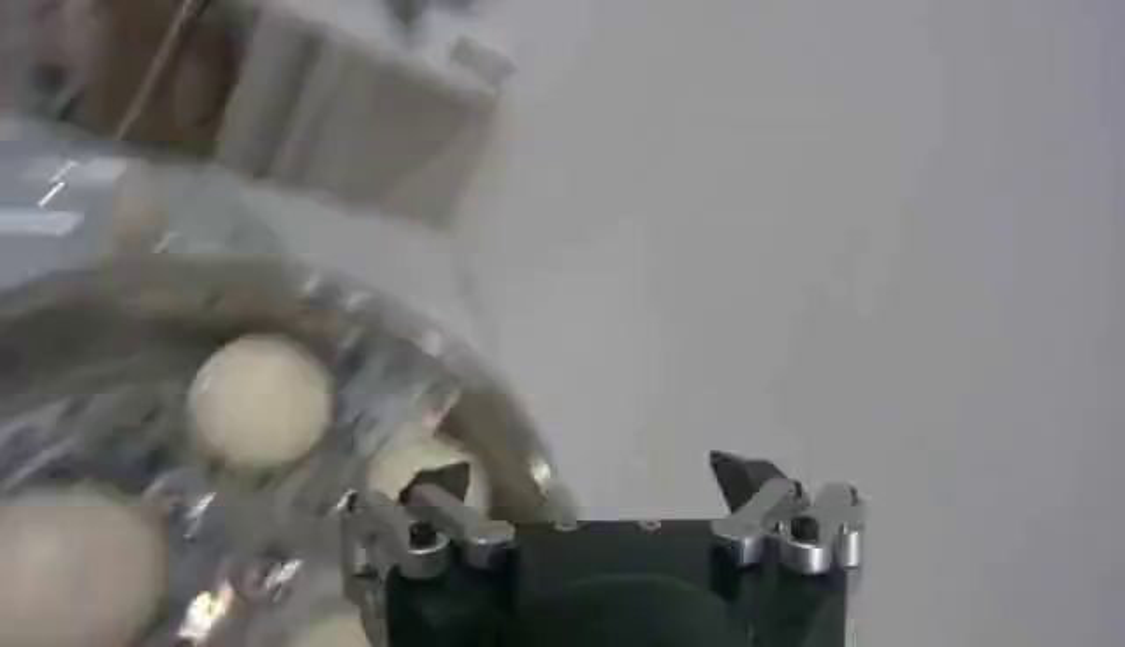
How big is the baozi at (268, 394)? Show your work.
True span ≈ 6.9 cm
Endpoints: (211, 452), (309, 354)
Span in pixels = √((309 − 211)² + (452 − 354)²) = 139 px
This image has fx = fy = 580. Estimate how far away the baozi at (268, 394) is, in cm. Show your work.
Distance = focal length × true span ÷ span in pixels = 580 × 6.9 ÷ 139 = 28.8 cm
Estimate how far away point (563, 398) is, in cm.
65.7
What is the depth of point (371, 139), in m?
1.01
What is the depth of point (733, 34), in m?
0.56
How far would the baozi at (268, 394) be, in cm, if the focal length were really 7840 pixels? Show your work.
Distance = focal length × true span ÷ span in pixels = 7840 × 6.9 ÷ 139 = 389.2 cm
